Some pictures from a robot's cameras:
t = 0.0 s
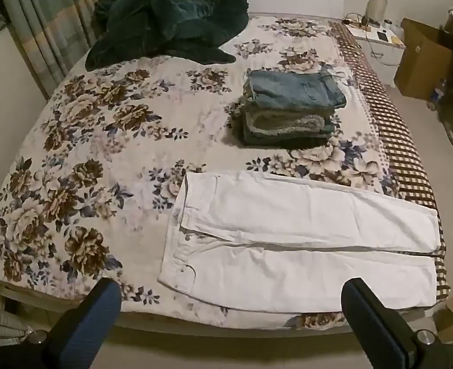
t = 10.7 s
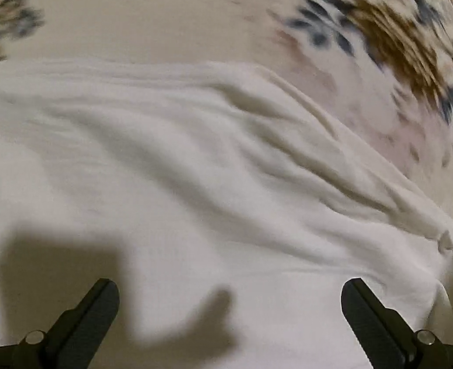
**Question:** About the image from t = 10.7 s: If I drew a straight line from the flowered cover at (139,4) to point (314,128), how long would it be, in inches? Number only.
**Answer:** 6.7

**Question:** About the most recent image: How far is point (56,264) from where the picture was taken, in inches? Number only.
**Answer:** 5.5

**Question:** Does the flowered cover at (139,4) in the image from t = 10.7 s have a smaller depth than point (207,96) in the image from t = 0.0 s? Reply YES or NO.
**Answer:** YES.

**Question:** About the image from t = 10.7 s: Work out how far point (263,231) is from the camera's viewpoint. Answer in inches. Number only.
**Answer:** 6.7

